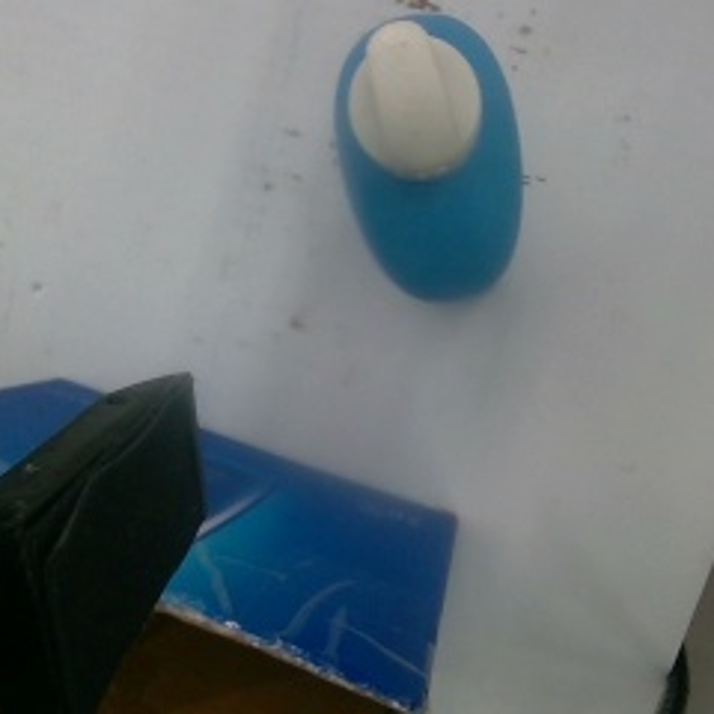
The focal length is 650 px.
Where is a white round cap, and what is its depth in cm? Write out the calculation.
Position in the image: (412, 84)
Opposite edges: (349, 99), (480, 99)
Apparent size = 480 − 349 = 131 px
Physical size ≈ 3.2 cm
Depth = focal length × physical size ÷ apparent size = 650 × 3.2 ÷ 131 = 15.9 cm
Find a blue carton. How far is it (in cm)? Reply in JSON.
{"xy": [310, 572], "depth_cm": 25.0}
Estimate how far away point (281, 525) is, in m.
0.28
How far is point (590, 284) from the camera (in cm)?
34.0
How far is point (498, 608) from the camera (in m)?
0.36
